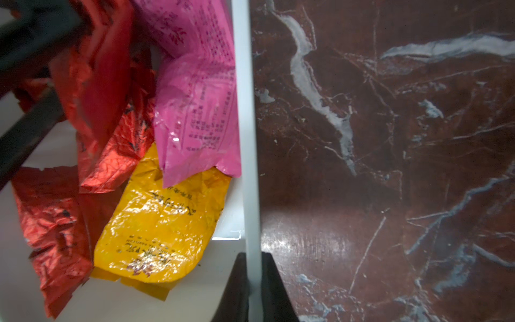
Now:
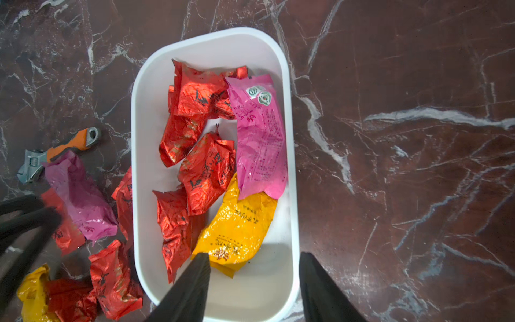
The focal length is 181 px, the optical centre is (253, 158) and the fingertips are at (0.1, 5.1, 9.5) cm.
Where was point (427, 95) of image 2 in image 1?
[488, 13]
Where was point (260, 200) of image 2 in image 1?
[200, 178]
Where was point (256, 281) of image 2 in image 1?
[205, 295]
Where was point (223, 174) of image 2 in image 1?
[137, 132]
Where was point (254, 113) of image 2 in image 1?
[181, 23]
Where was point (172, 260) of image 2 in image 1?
[48, 284]
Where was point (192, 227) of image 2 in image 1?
[88, 224]
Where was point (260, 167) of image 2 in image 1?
[195, 124]
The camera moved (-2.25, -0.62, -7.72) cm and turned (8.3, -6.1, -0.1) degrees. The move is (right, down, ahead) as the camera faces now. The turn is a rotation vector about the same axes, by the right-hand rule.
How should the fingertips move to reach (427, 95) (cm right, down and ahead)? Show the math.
Same point in image 1: (488, 13)
Lens distortion: small
Corrected for the turn = (488, 13) rotated by (-8.3, 6.1, 0.1) degrees = (517, 34)
Shift in x = 517 - 427 = 90 px
Pixels from centre = 517 - 253 = 264 px
Depth = (focal length · move right - pixels from centre · move ahead) / shift = (181 · (-2.25) - 264 · (-7.72)) / 90 = (-407.25 - (-2038.08)) / 90 = 1630.83 / 90 = 18.1 cm
Right of the camera ≈ 17.5 cm
Down from the camera ≈ -5.9 cm
Offset = (right, down, depth) - fingertips = (17.5, -5.9, 18.1) - (0.1, 5.1, 9.5) = (17.4, -11.0, 8.6) cm
Between the fingers? no
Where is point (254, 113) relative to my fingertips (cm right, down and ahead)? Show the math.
Same point in image 1: (181, 23)
Lens distortion: small
Corrected for the turn = (181, 23) rotated by (-8.3, 6.1, 0.1) degrees = (208, 64)
Shift in y = 64 - 113 = -49 px
Pixels from centre = 64 - 158 = -94 px
Depth = (focal length · move down - pixels from centre · move ahead) / shift = (181 · (-0.62) - (-94) · (-7.72)) / (-49) = (-112.22 - 725.68) / (-49) = -837.9 / (-49) = 17.1 cm
Right of the camera ≈ 0.1 cm
Down from the camera ≈ -4.0 cm
Offset = (right, down, depth) - fingertips = (0.1, -4.0, 17.1) - (0.1, 5.1, 9.5) = (0.0, -9.1, 7.6) cm
Between the fingers? no
